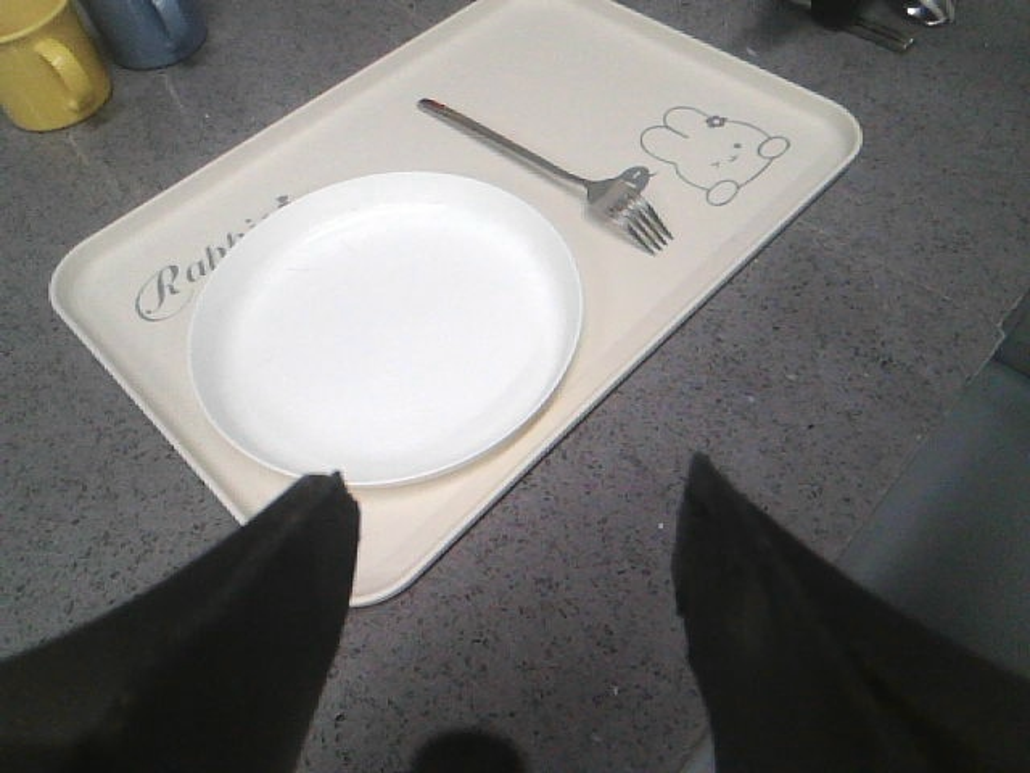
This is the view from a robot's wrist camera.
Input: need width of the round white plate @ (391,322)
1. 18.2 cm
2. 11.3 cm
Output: 1
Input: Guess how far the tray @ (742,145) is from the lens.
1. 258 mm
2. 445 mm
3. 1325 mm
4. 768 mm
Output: 2
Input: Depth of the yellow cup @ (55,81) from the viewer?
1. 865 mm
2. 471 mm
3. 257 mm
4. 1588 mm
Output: 2
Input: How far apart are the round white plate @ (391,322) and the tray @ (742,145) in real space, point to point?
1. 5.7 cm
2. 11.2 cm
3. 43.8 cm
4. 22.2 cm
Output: 4
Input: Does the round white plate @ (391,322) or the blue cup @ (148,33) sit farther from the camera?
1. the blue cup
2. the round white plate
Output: 1
